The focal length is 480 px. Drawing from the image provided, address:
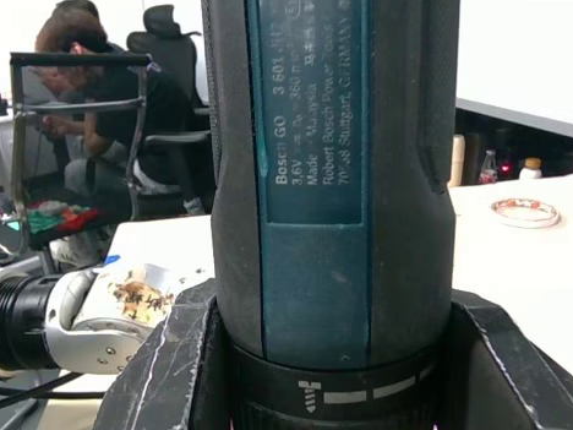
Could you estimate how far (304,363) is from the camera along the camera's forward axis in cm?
6.8

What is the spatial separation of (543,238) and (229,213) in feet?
2.019

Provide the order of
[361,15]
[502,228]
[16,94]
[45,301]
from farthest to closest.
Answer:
[16,94], [502,228], [45,301], [361,15]

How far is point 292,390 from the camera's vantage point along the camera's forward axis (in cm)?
7.0

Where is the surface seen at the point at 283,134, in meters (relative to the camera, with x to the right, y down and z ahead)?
(0.000, -0.010, 0.063)

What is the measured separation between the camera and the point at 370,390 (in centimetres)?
6.9

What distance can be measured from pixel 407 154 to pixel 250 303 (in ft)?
0.098

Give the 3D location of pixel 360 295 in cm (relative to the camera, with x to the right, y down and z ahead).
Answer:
(1.0, 1.1, 6.5)

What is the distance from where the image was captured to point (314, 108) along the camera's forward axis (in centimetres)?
6.2

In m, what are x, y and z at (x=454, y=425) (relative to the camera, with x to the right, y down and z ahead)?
(0.027, 0.034, 0.075)

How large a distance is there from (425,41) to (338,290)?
1.35 inches

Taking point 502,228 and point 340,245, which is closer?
point 340,245

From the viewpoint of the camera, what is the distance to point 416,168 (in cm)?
6.4

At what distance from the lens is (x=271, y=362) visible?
70 mm

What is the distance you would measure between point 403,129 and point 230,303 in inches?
1.37

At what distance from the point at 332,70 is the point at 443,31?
17mm

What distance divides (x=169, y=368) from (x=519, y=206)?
0.708 m

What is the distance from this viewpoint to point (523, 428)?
0.057 m

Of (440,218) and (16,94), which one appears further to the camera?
(16,94)

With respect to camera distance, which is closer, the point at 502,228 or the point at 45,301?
the point at 45,301

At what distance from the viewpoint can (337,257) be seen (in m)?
0.064

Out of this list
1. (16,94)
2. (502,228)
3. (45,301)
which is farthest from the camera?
(16,94)

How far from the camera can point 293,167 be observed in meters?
0.063
